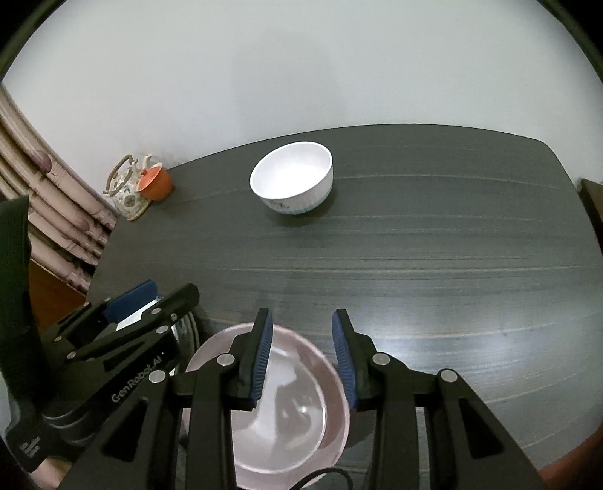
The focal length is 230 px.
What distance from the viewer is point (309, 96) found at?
0.340 metres

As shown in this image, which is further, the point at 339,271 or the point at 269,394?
the point at 339,271

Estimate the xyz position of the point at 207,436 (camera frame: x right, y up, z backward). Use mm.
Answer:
(-24, -47, -43)

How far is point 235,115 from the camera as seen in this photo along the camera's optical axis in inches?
15.34

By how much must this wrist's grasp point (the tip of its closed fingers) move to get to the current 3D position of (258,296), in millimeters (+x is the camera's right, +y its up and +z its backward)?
(-53, -14, -145)

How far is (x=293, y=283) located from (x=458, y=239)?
0.206 m

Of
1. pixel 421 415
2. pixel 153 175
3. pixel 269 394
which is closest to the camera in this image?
pixel 421 415

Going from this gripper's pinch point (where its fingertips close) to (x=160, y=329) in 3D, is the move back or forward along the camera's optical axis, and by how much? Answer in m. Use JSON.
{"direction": "back", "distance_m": 0.035}

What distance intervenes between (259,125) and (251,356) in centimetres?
44.5

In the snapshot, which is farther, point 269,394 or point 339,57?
point 339,57

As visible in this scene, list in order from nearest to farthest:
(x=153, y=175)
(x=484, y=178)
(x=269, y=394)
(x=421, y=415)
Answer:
(x=421, y=415) → (x=269, y=394) → (x=484, y=178) → (x=153, y=175)

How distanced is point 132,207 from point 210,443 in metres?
0.579

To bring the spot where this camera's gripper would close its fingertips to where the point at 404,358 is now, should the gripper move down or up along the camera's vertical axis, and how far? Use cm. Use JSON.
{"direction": "down", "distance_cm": 6.5}

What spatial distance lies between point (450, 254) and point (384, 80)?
0.957 ft

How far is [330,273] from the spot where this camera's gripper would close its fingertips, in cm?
13.7

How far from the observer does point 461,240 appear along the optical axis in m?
0.229

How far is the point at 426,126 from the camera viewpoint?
336 millimetres

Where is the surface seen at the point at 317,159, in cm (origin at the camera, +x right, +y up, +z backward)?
(2.1, 12.8, -29.4)

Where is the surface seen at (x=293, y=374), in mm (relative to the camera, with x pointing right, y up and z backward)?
(-8, -108, -191)

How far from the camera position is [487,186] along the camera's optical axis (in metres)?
0.247

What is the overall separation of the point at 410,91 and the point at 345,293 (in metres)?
0.345

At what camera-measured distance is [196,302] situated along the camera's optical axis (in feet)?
0.473

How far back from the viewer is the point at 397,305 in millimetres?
222

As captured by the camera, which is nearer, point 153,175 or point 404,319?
point 404,319

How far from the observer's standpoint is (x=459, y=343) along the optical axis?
0.596ft

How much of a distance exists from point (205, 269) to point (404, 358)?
28.2 centimetres

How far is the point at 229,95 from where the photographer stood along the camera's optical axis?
348 mm
